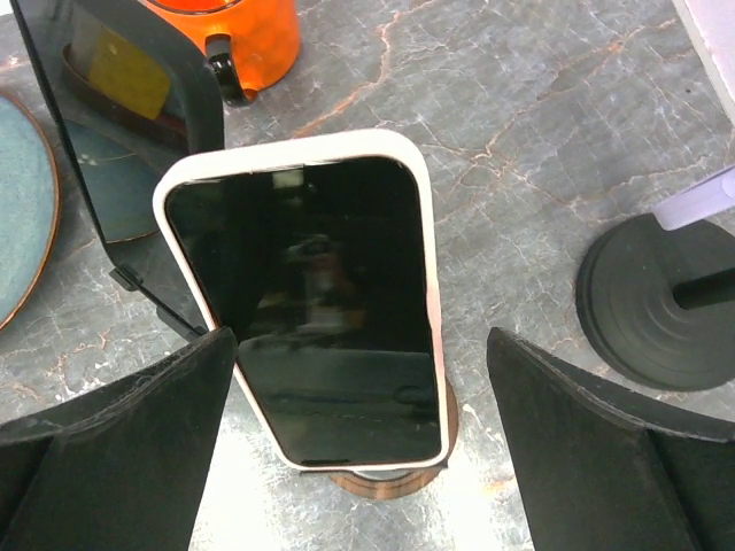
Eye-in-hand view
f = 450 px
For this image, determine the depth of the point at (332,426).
0.184 metres

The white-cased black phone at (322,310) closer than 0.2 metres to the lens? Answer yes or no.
Yes

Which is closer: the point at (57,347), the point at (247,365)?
The point at (247,365)

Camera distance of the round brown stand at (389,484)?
0.262 metres

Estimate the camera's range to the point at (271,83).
0.319 metres

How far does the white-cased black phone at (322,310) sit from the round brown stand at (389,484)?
0.166 metres

